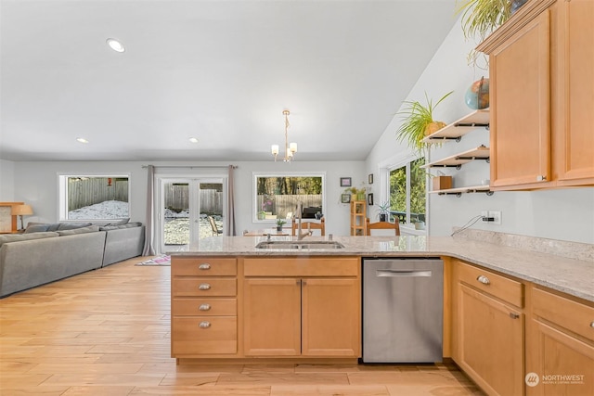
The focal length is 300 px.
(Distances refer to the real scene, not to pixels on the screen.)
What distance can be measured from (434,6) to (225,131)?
3666 mm

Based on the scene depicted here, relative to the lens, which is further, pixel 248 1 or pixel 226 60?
pixel 226 60

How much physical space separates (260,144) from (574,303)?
5.24 metres

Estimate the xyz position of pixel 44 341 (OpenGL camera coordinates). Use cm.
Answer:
(-218, -124, -258)

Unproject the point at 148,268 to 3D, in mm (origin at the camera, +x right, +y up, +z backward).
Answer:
(-2643, -1260, -5340)

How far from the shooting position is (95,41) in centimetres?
340

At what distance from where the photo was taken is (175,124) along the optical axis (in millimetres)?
5164

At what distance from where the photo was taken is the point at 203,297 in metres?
2.12

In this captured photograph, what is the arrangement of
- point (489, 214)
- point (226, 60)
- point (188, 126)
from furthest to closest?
1. point (188, 126)
2. point (226, 60)
3. point (489, 214)

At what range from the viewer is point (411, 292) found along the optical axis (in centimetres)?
208

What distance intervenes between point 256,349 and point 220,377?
0.30 m

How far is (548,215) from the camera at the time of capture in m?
1.94

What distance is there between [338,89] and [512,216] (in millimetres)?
2755

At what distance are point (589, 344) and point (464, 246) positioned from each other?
1219 millimetres

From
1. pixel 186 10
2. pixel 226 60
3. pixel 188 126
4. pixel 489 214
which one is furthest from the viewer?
pixel 188 126

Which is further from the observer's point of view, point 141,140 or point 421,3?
point 141,140

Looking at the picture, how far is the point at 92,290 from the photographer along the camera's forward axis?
4.04 meters

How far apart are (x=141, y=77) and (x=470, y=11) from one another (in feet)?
12.7

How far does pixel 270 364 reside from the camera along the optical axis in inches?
86.8

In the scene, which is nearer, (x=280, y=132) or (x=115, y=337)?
(x=115, y=337)

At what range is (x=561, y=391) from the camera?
4.05ft

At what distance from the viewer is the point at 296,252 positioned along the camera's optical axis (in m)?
2.08

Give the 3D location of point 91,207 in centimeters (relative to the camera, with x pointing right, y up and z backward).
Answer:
(-487, -22, -708)
